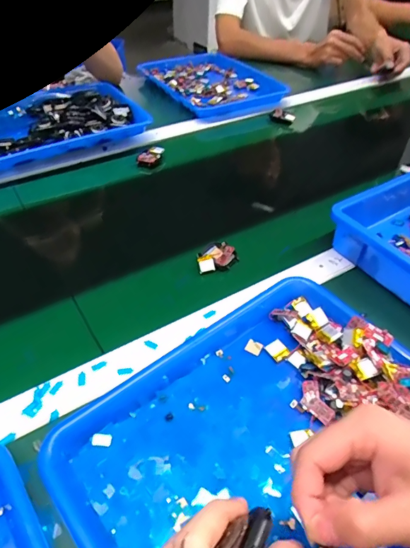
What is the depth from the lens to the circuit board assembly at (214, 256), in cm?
52.9
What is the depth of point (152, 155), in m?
0.70
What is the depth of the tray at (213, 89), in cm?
95.0
